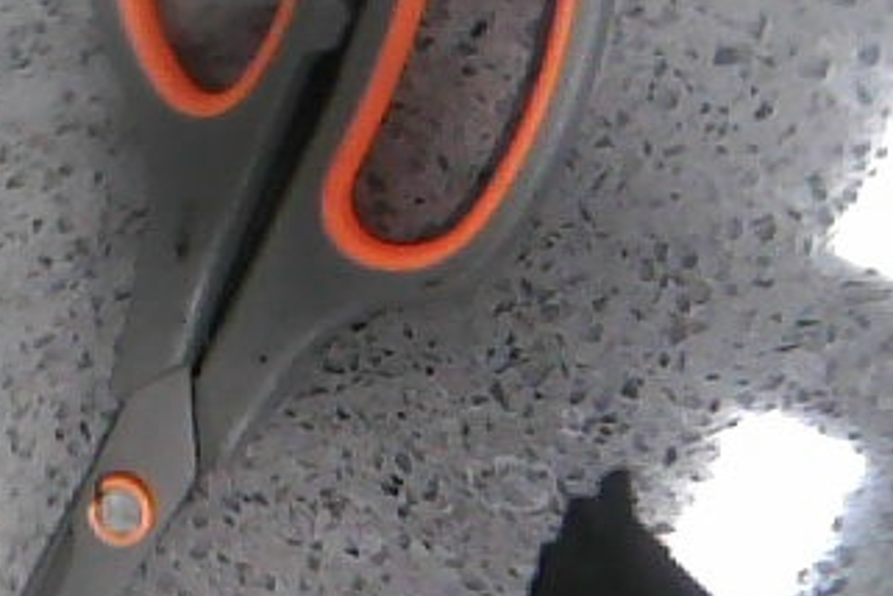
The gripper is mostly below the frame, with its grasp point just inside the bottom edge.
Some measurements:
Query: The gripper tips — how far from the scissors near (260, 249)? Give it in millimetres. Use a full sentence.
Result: The scissors near (260, 249) lies roughly 88 millimetres from the fingertips.
